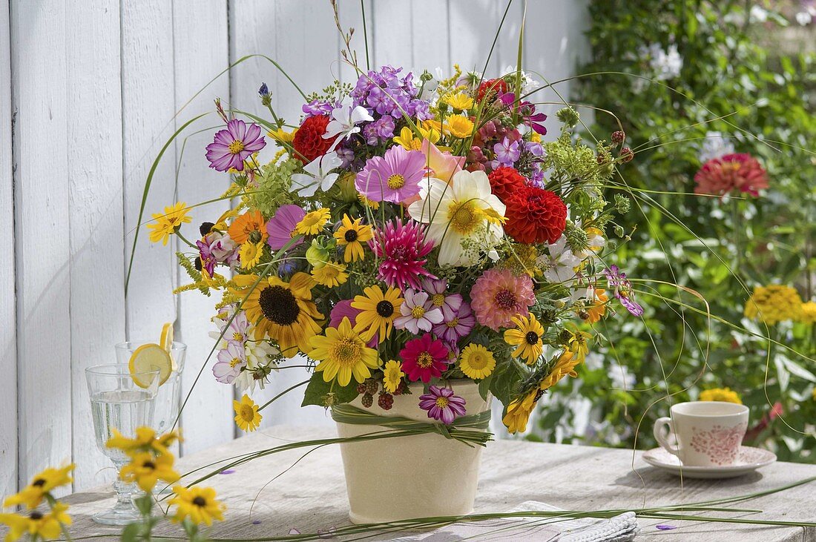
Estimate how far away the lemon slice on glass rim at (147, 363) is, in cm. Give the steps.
Edge pixels: (127, 365), (173, 365)
Actual span ≈ 4.4 cm
Apparent span = 173 - 127 = 46 px
Focal length ≈ 2180 px
Depth = focal length × actual span / apparent span = 2180 × 4.4 / 46 = 208.5 cm
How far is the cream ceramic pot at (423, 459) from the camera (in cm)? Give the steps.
Edge pixels: (340, 451), (482, 451)
Actual span ≈ 13.2 cm
Apparent span = 482 - 340 = 142 px
Depth = focal length × actual span / apparent span = 2180 × 13.2 / 142 = 202.6 cm
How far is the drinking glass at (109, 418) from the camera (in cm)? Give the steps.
Edge pixels: (118, 364), (126, 524)
Actual span ≈ 15.4 cm
Apparent span = √((126 - 118)² + (524 - 364)²) = 160 px
Depth = focal length × actual span / apparent span = 2180 × 15.4 / 160 = 209.8 cm
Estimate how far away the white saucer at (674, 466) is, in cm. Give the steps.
Edge pixels: (645, 462), (776, 460)
Actual span ≈ 13.4 cm
Apparent span = √((776 - 645)² + (462 - 460)²) = 131 px
Depth = focal length × actual span / apparent span = 2180 × 13.4 / 131 = 223.0 cm
